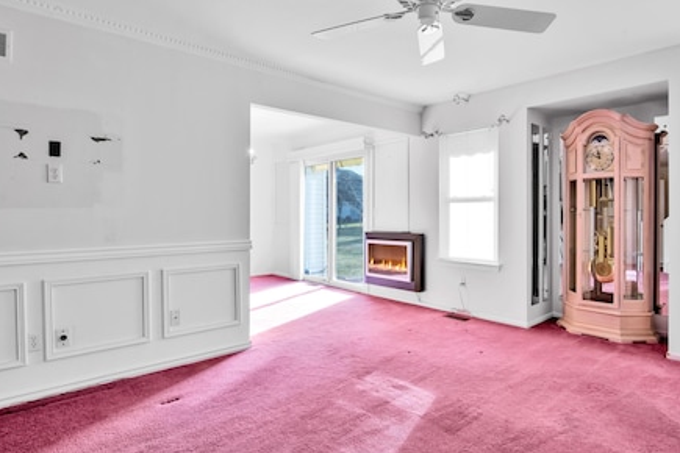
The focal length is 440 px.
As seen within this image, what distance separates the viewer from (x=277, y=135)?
8033 millimetres

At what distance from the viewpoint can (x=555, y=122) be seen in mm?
4726

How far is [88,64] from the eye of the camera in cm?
325

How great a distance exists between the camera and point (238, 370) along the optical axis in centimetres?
351

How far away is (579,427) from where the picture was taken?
2.34 m

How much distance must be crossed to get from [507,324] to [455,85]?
8.50ft

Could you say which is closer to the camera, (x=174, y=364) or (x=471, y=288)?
(x=174, y=364)

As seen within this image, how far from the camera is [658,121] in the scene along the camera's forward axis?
3795 mm

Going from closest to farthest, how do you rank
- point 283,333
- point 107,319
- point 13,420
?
point 13,420, point 107,319, point 283,333

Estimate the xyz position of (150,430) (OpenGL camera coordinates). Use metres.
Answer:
(-1.03, -1.13, -2.64)

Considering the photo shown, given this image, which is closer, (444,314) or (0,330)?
(0,330)

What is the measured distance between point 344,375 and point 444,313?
2.15 m

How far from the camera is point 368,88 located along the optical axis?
4686 mm

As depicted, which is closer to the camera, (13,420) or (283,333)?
(13,420)

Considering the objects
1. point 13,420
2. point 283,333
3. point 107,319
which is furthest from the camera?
point 283,333

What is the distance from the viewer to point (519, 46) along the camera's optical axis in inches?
133

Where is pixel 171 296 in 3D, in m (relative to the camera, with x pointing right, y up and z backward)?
(-1.28, -0.53, -3.64)

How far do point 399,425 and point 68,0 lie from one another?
329 cm

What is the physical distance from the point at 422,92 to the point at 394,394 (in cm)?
329

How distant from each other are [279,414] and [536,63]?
3518 mm

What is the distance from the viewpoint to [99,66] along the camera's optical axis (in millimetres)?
3293

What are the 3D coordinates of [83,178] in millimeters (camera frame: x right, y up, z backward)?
(-1722, 333, -3265)

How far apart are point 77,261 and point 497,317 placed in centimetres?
381
